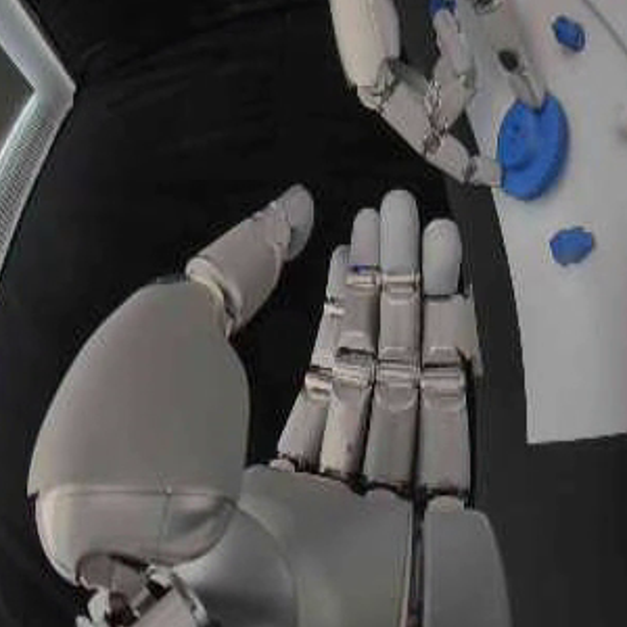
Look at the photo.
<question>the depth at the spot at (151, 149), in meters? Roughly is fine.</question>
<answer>0.85</answer>
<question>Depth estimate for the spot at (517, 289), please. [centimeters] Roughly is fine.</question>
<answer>21</answer>
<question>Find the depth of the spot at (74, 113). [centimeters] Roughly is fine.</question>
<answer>105</answer>
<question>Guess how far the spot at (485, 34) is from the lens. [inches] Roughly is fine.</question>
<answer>8</answer>
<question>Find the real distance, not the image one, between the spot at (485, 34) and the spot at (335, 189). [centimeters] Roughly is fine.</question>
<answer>54</answer>
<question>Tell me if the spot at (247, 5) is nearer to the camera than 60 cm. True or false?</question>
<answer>False.</answer>
